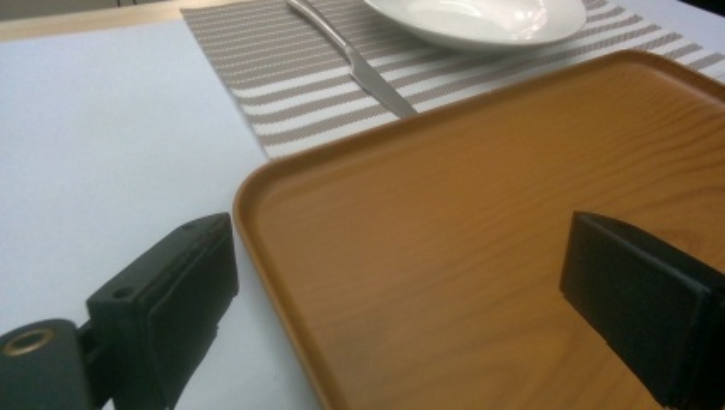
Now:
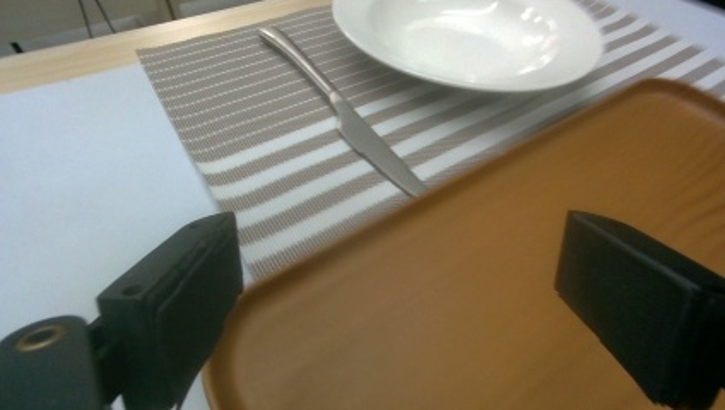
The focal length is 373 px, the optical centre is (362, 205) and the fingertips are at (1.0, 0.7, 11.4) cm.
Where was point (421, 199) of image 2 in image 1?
[411, 119]
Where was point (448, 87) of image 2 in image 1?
[448, 49]
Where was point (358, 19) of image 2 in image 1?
out of view
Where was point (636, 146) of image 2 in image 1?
[612, 101]
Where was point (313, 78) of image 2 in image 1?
[331, 36]
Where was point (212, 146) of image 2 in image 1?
[244, 79]
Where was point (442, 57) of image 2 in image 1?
[444, 25]
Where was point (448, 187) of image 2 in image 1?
[440, 113]
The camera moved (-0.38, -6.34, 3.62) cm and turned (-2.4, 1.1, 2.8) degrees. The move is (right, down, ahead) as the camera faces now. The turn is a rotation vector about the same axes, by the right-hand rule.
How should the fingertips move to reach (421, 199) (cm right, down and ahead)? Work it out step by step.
In image 1: (411, 119)
Lens distortion: small
Corrected for the turn = (411, 119) rotated by (2.4, -1.1, -2.8) degrees = (400, 100)
Shift in y = 100 - 199 = -99 px
Pixels from centre = 100 - 205 = -105 px
Depth = (focal length · move down - pixels from centre · move ahead) / shift = (373 · (-6.34) - (-105) · 3.62) / (-99) = (-2364.82 - (-380.1)) / (-99) = -1984.72 / (-99) = 20.0 cm
Right of the camera = (x - centre x) · depth / focal length = (421 - 362) · 20.0 / 373 = 3.2 cm
Down from the camera = (y - centre y) · depth / focal length = (199 - 205) · 20.0 / 373 = -0.3 cm
From the fingertips = (right, down, depth) - fingertips = (3.2, -0.3, 20.0) - (1.0, 0.7, 11.4) = (2.2, -1.0, 8.6) cm
Between the fingers? no
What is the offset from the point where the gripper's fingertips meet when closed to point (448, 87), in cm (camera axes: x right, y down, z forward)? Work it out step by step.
In image 1: (448, 49)
Lens distortion: small
Corrected for the turn = (448, 49) rotated by (2.4, -1.1, -2.8) degrees = (434, 27)
Shift in y = 27 - 87 = -60 px
Pixels from centre = 27 - 205 = -178 px
Depth = (focal length · move down - pixels from centre · move ahead) / shift = (373 · (-6.34) - (-178) · 3.62) / (-60) = (-2364.82 - (-644.36)) / (-60) = -1720.46 / (-60) = 28.7 cm
Right of the camera = (x - centre x) · depth / focal length = (448 - 362) · 28.7 / 373 = 6.6 cm
Down from the camera = (y - centre y) · depth / focal length = (87 - 205) · 28.7 / 373 = -9.1 cm
From the fingertips = (right, down, depth) - fingertips = (6.6, -9.1, 28.7) - (1.0, 0.7, 11.4) = (5.6, -9.8, 17.3) cm
Between the fingers? no
